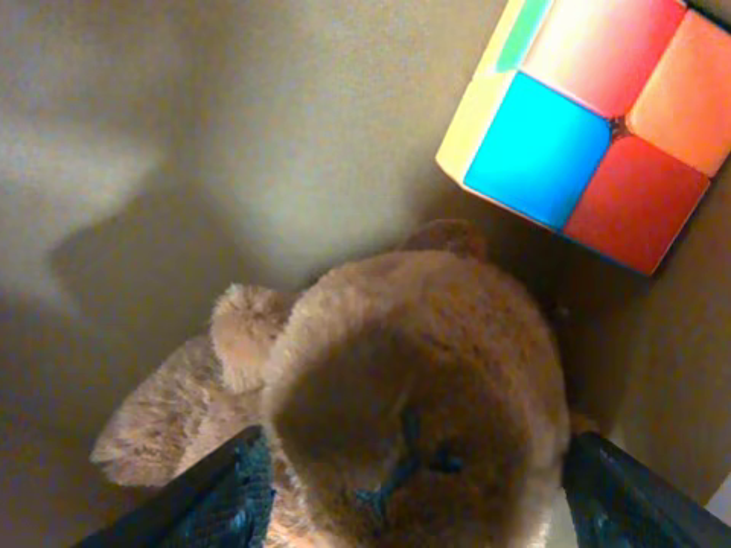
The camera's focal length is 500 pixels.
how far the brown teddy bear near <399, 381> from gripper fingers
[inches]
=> 0.9
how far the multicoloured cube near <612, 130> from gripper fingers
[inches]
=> 2.9
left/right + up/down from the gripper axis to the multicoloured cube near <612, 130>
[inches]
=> 1.5 right; 2.2 up
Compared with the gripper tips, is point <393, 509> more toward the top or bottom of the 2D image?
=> bottom
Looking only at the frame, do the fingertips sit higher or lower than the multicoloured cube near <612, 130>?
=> lower
